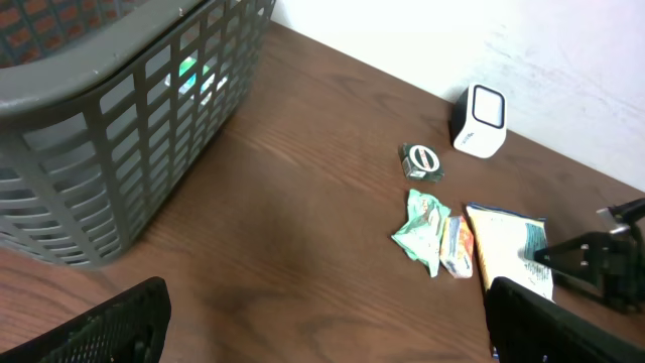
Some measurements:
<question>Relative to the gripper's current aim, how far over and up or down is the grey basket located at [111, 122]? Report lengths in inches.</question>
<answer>4.6 inches to the left and 0.9 inches up.</answer>
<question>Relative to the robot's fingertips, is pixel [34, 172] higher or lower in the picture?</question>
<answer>Higher.</answer>
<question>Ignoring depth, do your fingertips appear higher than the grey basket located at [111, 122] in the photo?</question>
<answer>No.</answer>
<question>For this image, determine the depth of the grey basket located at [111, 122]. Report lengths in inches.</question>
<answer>7.1 inches.</answer>
